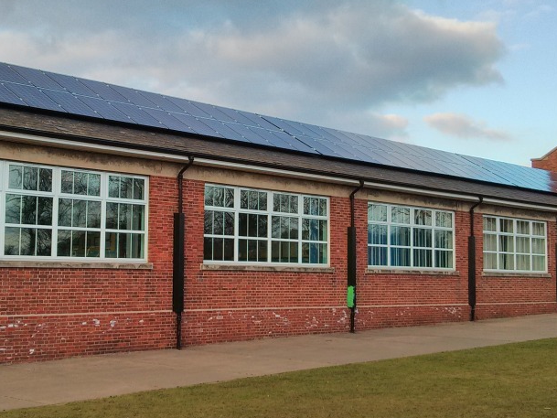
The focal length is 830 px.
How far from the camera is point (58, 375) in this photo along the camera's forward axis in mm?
12815

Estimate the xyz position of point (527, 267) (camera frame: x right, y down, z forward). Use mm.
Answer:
(8103, 1910, 27460)

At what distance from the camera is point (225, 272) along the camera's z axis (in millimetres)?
17778

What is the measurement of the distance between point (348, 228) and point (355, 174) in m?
1.39

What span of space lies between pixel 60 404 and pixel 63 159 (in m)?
5.81

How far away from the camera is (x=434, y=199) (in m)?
23.9

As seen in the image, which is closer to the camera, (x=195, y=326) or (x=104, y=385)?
(x=104, y=385)

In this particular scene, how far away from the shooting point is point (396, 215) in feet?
74.0

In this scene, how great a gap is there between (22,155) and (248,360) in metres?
5.37

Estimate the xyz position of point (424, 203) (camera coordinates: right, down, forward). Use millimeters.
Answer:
(4097, -153, 23493)

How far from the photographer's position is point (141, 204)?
16.3 m

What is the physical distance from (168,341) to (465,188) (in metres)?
12.6

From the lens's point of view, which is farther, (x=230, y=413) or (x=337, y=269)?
(x=337, y=269)

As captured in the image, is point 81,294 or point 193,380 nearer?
point 193,380

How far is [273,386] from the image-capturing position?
38.7 feet

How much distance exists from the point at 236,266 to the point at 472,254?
9.44 metres

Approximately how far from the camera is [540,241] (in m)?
28.1

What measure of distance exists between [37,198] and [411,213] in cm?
1168

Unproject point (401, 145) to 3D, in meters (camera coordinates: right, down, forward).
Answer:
(4.41, -2.26, 29.95)

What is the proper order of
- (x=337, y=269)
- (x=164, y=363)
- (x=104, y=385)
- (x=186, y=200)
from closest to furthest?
(x=104, y=385)
(x=164, y=363)
(x=186, y=200)
(x=337, y=269)

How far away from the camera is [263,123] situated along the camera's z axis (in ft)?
77.8

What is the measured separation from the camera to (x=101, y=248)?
15551mm

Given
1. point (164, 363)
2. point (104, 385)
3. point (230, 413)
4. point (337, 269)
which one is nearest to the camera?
point (230, 413)
